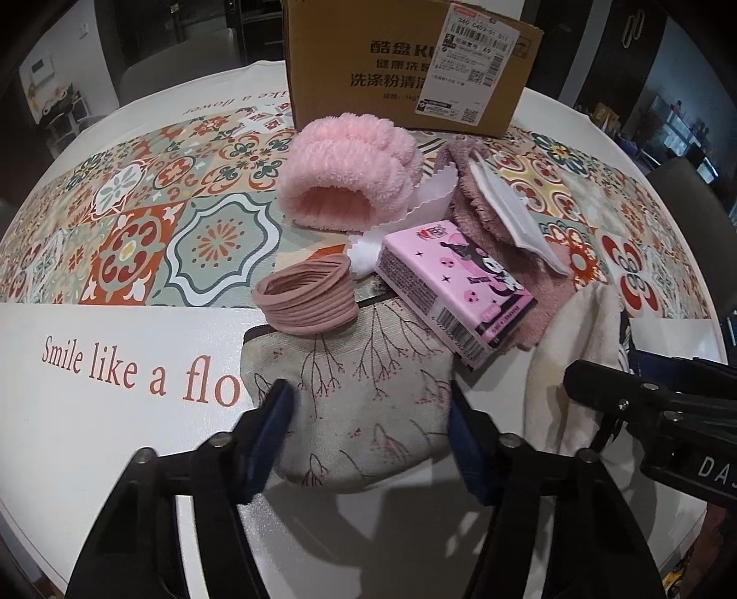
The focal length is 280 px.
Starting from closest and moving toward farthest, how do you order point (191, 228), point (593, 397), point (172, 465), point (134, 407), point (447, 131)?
point (172, 465)
point (593, 397)
point (134, 407)
point (191, 228)
point (447, 131)

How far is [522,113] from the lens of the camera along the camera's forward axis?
32.0 cm

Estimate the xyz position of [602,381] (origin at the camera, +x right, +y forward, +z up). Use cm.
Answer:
(9.7, 8.3, -2.8)

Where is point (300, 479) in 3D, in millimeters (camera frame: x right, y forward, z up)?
(-27, 102, -69)

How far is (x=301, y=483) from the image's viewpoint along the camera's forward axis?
10.2 centimetres

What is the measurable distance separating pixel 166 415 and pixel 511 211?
21.7cm

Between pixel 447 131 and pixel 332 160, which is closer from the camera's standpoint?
pixel 332 160

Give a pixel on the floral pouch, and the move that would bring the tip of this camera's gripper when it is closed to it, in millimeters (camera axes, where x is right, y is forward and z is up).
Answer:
[349, 415], offset (-6, -21, -6)

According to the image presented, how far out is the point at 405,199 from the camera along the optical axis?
0.459ft

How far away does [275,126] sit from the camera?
0.24 metres

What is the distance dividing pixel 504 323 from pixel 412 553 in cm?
11.5

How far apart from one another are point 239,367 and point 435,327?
9.8cm

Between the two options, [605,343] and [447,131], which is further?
[447,131]

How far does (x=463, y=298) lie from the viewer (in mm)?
110

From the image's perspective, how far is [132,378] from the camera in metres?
0.12

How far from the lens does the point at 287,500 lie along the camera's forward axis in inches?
4.18

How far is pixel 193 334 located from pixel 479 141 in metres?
0.31

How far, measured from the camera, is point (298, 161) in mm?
129
